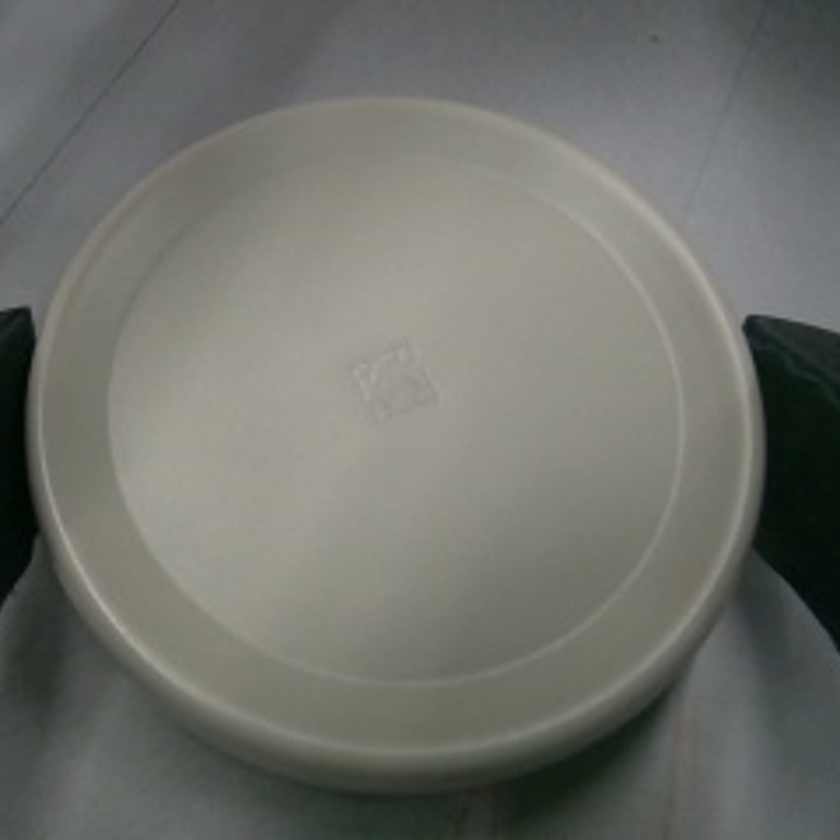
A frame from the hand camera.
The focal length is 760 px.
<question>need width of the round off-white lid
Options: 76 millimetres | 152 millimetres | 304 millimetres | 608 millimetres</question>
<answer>76 millimetres</answer>
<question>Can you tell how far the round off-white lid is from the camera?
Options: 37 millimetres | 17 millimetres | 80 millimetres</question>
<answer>80 millimetres</answer>
